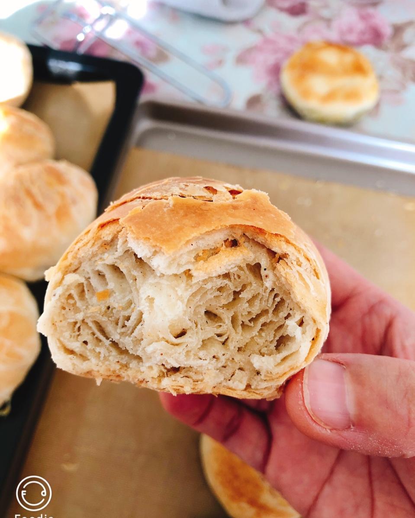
Question: Hey, how wide's the round bread roll at column 190, row 293, in m? Just the number.
Answer: 0.070

Question: What distance is the round bread roll at column 190, row 293 from the camera at, in m? Just the number.
Answer: 0.158

